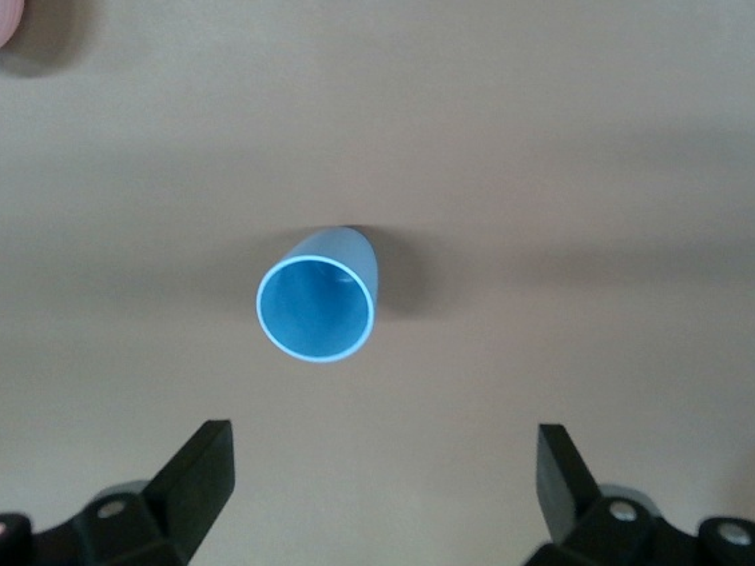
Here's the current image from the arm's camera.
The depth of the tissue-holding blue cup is 17 inches.
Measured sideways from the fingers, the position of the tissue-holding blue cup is 3 inches to the left.
